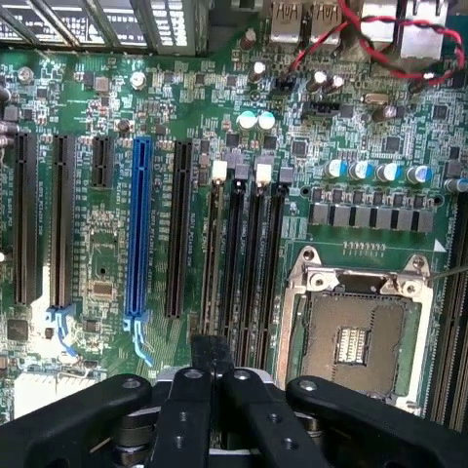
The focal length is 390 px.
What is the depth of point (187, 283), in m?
0.207
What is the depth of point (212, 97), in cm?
19.4
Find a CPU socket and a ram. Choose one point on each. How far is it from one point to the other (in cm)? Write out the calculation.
CPU socket: pixel (355, 336), depth: about 20.3 cm
Ram: pixel (210, 289), depth: about 20.4 cm
Gap in the image plane: about 8.2 cm
Depth gap = 20.4 - 20.3 = 0.1 cm
Distance = sqrt(gap in the image plane^2 + depth gap^2) = sqrt(8.2^2 + 0.1^2) = 8.2 cm
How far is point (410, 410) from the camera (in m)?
0.206
